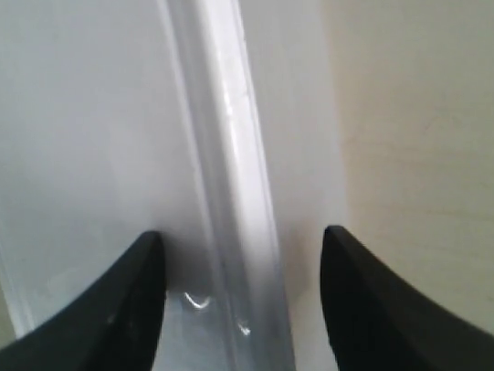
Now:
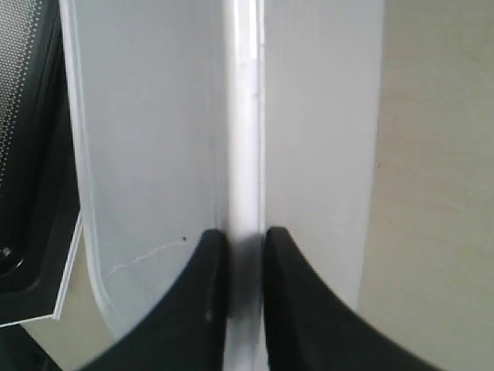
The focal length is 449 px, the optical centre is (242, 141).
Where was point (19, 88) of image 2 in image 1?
out of view
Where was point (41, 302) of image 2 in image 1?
out of view
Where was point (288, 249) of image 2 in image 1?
on the gripper
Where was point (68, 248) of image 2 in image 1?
out of view
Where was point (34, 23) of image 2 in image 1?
out of view
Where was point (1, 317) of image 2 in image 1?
out of view
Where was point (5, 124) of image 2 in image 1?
out of view
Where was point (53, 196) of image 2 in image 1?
out of view
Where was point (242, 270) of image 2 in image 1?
moved
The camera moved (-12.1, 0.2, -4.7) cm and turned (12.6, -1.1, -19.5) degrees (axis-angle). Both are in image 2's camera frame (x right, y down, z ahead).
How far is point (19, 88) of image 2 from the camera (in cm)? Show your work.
Match in image 1: out of view, so can't triangulate
Estimated depth ≈ 35.8 cm
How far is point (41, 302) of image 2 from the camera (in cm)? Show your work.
Match in image 1: out of view, so can't triangulate
Estimated depth ≈ 38.7 cm
